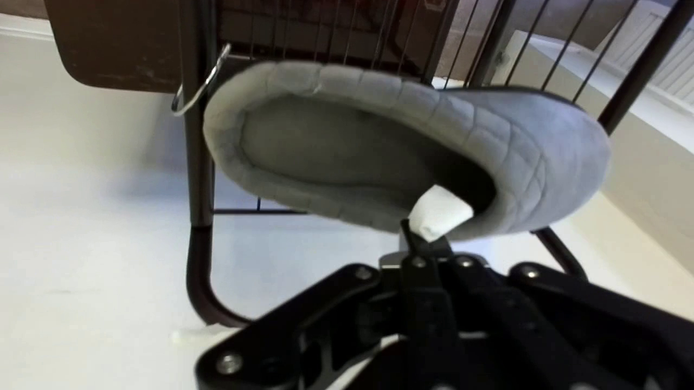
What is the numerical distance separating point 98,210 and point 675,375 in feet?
2.36

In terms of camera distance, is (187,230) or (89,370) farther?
(187,230)

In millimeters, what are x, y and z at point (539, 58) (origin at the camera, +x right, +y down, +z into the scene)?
(645, -475, 1351)

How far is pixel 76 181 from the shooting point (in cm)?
66.3

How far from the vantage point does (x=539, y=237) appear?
339 millimetres

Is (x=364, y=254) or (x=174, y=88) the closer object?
(x=174, y=88)

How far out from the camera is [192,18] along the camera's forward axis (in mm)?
182

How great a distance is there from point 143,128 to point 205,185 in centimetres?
65.3

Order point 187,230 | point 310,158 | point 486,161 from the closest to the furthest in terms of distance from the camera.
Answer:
1. point 486,161
2. point 310,158
3. point 187,230

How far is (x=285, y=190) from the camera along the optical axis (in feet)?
0.72

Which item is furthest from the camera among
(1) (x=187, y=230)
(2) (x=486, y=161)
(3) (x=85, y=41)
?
(1) (x=187, y=230)

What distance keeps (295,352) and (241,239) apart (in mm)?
602

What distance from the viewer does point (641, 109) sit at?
1.06m

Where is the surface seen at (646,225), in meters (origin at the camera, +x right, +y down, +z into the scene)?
(0.730, 0.068, 0.981)

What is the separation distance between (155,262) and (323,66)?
519 millimetres

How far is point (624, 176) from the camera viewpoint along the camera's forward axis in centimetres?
103.9

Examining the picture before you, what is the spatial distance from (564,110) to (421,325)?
19.3 cm

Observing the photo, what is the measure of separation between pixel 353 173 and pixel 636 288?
0.85m

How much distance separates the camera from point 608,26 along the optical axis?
59.87 inches

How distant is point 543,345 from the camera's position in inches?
3.28

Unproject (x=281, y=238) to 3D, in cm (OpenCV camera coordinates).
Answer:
(-11.9, 7.1, 69.0)

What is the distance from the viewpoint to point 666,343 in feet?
0.30
